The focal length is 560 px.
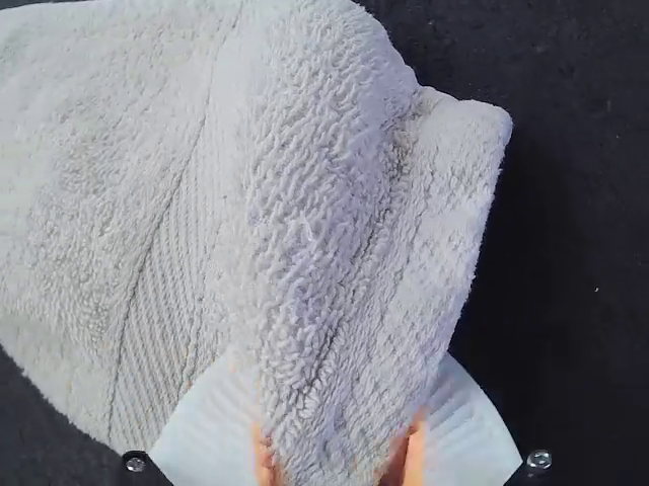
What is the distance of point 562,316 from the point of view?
0.116 m

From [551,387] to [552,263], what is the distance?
0.028 metres

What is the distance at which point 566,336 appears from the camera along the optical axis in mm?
115

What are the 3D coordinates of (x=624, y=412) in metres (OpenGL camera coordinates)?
(0.068, -0.037, -0.108)

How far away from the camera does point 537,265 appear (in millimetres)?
119

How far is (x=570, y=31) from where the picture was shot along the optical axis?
119 mm

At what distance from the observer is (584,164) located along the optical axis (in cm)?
11.7

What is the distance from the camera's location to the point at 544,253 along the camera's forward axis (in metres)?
0.119

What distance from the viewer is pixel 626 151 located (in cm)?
11.3

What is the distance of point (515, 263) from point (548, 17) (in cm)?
6.4

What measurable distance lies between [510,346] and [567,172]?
1.67 inches

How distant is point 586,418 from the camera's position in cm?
11.1

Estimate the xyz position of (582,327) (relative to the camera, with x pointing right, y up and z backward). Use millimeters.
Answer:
(57, -16, -114)

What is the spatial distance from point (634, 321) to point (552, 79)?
0.201ft

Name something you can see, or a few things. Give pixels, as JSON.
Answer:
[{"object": "towel", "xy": [315, 223]}]
